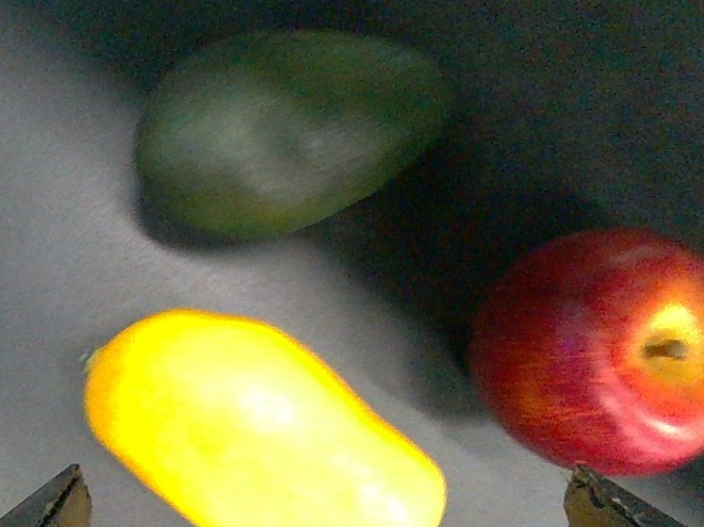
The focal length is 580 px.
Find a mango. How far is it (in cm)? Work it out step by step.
Position in the image: (262, 439)
Edge pixels: (194, 525), (329, 367)
Apparent span = sqrt((329 - 194)^2 + (525 - 367)^2) = 208 px
True span ≈ 6.3 cm
Depth = focal length * true span / apparent span = 580 * 6.3 / 208 = 17.6 cm
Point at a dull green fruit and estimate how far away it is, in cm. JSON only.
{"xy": [291, 127], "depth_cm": 14.9}
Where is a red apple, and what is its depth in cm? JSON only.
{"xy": [610, 352], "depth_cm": 15.7}
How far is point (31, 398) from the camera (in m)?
0.201
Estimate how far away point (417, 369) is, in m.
0.219
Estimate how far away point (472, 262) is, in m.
0.219
